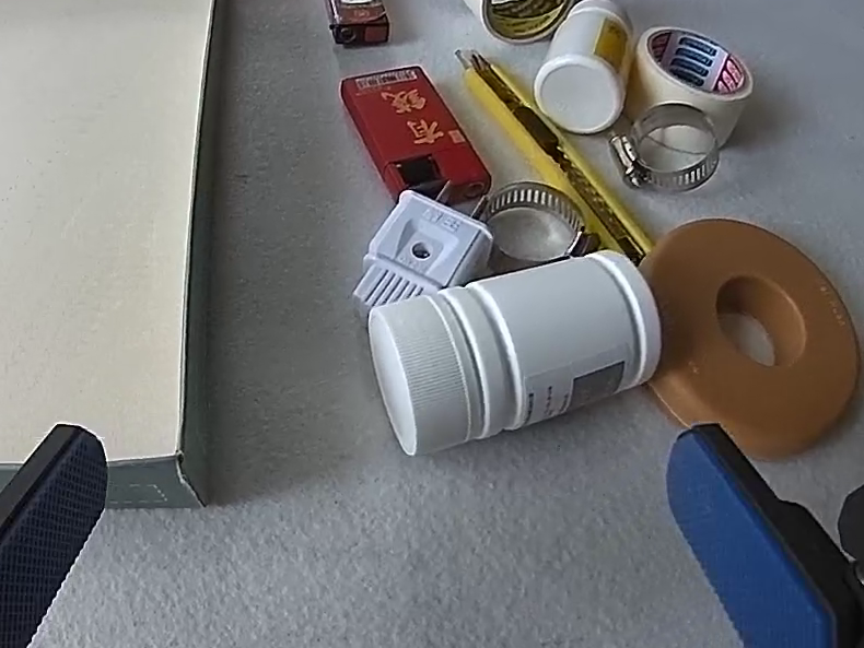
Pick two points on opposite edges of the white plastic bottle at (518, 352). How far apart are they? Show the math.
Actual size ≈ 3.6 cm
Opposite edges: (498, 277), (537, 419)
Apparent size = √((537 - 498)² + (419 - 277)²) = 147 px
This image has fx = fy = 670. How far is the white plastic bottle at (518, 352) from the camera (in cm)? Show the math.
Depth = focal length · actual size / apparent size = 670 · 3.6 / 147 = 16.4 cm
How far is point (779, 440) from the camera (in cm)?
15.8
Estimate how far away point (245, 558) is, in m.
0.15
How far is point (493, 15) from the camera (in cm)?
29.6
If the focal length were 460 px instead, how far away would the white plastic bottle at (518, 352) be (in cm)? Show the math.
Depth = focal length · actual size / apparent size = 460 · 3.6 / 147 = 11.3 cm
